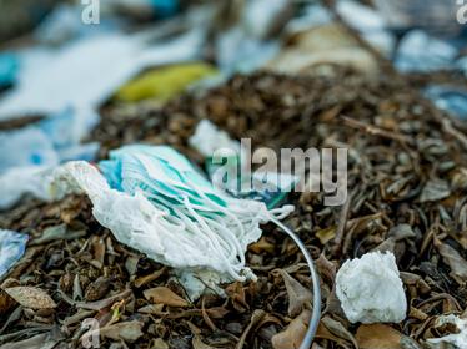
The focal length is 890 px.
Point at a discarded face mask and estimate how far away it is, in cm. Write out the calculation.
Location: (170, 213)
Endpoints: (68, 163), (252, 273)
Apparent size = √((252 − 68)² + (273 − 163)²) = 214 px
Physical size ≈ 15.7 cm
Distance = focal length × physical size / apparent size = 890 × 15.7 / 214 = 65.3 cm
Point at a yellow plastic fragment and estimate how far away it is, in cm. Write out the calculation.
Location: (164, 81)
Endpoints: (115, 96), (214, 67)
Apparent size = √((214 − 115)² + (96 − 67)²) = 103 px
Physical size ≈ 12.9 cm
Distance = focal length × physical size / apparent size = 890 × 12.9 / 103 = 111.5 cm
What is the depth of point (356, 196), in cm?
71.3
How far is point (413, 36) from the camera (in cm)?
112.9
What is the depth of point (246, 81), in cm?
93.4
